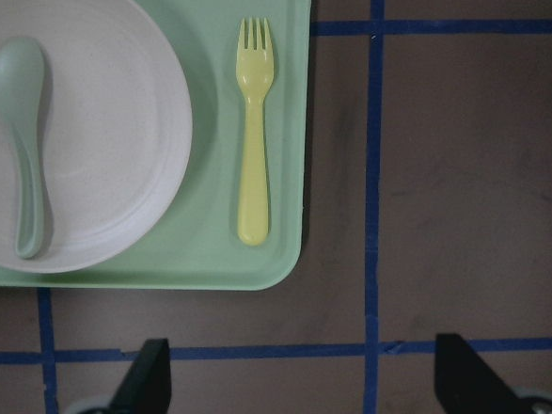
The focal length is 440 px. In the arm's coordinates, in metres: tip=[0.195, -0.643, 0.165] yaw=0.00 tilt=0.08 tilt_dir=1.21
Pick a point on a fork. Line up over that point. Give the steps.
Fork: pixel (256, 51)
Where the gripper would land: (279, 262)
Gap right in the image ≈ -0.013 m
Gap up in the image ≈ 0.149 m
Image right, in the arm's axes = (cos(yaw), sin(yaw)) = (cos(0.00), sin(0.00)) = (1.000, 0.000)
Image up, in the arm's axes = (-sin(yaw), cos(yaw)) = (0.000, 1.000)
Move = gap right · image right + gap up · image up = -0.013 · (1.000, 0.000) + 0.149 · (0.000, 1.000) = (-0.013, 0.149) m
Target = tip + move = (0.195, -0.643) + (-0.013, 0.149) = (0.182, -0.494) m
Length of the move = √((-0.013)² + 0.149²) = 0.150 m
Already lined up (within 0.02 m)? 0.150 ≥ 0.02, so no
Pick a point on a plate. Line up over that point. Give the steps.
Plate: pixel (116, 115)
Where the gripper would land: (279, 262)
Gap right in the image ≈ -0.113 m
Gap up in the image ≈ 0.108 m
Image right, in the arm's axes = (cos(yaw), sin(yaw)) = (cos(0.00), sin(0.00)) = (1.000, 0.000)
Image up, in the arm's axes = (-sin(yaw), cos(yaw)) = (0.000, 1.000)
Move = gap right · image right + gap up · image up = -0.113 · (1.000, 0.000) + 0.108 · (0.000, 1.000) = (-0.113, 0.108) m
Target = tip + move = (0.195, -0.643) + (-0.113, 0.108) = (0.082, -0.535) m
Length of the move = √((-0.113)² + 0.108²) = 0.156 m
Already lined up (within 0.02 m)? 0.156 ≥ 0.02, so no
